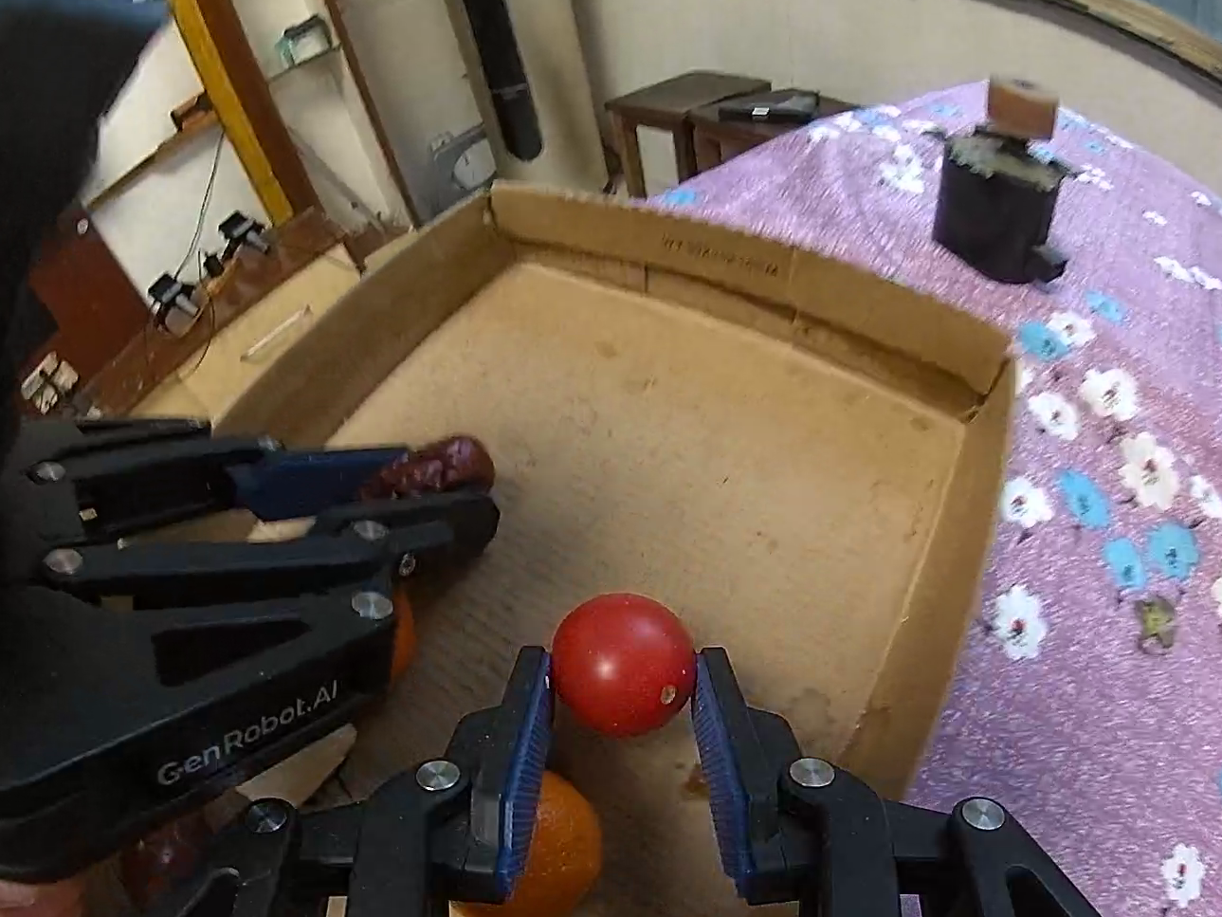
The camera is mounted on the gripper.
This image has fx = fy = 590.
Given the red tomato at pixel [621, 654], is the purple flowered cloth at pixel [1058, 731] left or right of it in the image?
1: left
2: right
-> 2: right
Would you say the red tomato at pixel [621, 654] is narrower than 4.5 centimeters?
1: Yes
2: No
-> 1: Yes
